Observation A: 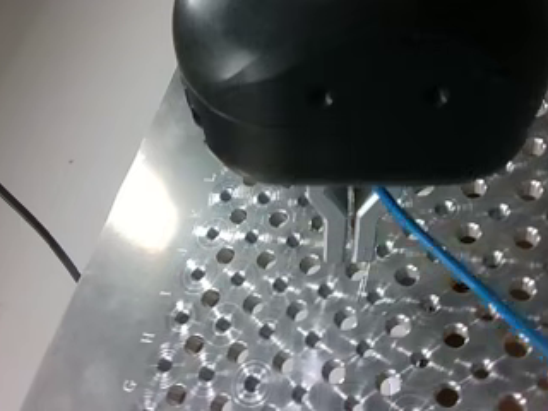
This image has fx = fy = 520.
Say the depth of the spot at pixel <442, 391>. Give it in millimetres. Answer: approx. 174 millimeters
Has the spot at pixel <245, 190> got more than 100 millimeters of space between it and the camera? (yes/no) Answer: yes
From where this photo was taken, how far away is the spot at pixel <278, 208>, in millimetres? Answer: approx. 235 millimeters
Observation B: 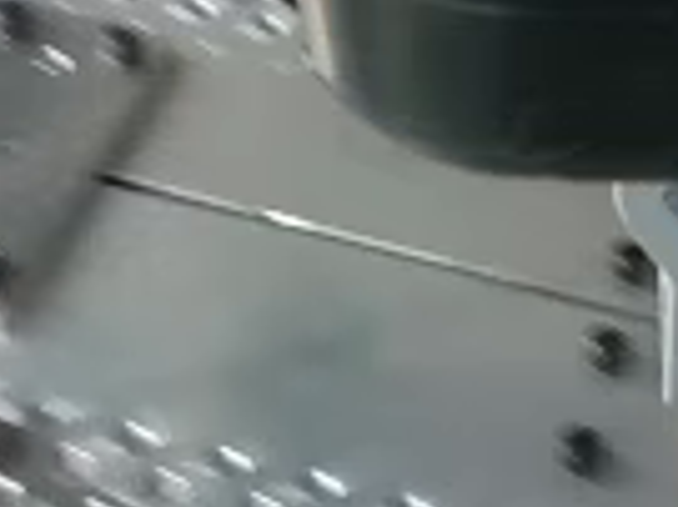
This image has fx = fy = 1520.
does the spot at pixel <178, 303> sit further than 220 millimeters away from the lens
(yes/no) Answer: yes
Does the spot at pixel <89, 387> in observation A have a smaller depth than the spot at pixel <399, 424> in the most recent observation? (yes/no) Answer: yes
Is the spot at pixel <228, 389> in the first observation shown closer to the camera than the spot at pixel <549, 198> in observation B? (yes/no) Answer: yes
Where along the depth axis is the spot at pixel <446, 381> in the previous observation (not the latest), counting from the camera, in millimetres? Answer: approx. 175 millimeters
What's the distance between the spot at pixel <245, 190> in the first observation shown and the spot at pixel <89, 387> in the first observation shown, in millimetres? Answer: approx. 108 millimeters
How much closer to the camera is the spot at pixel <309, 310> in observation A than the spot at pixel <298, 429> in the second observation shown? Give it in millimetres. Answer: 133 millimeters
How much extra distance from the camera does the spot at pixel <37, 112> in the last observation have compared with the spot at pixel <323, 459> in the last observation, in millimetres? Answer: approx. 67 millimeters
